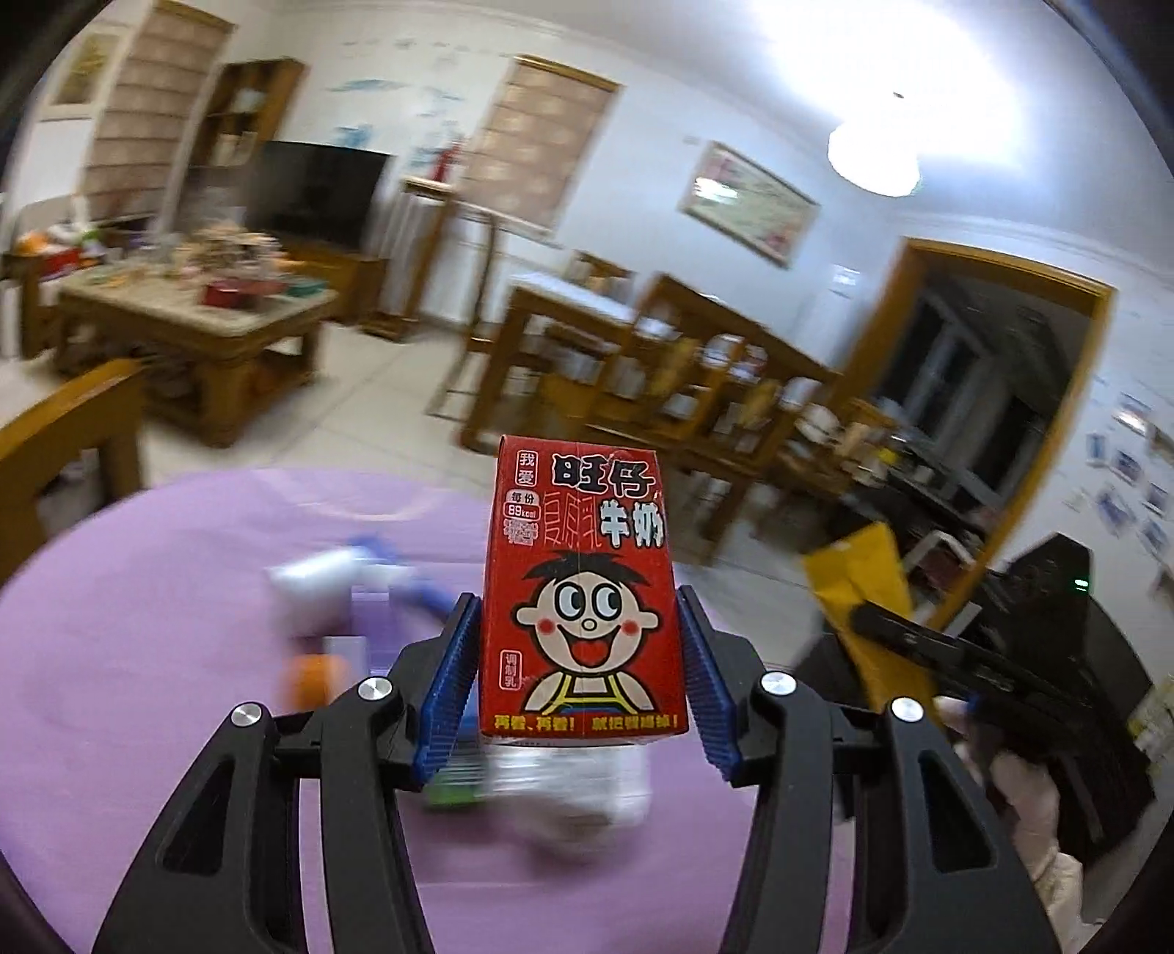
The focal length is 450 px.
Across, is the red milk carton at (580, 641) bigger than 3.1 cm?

yes

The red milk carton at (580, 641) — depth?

The camera is 10.4 cm from the red milk carton at (580, 641).

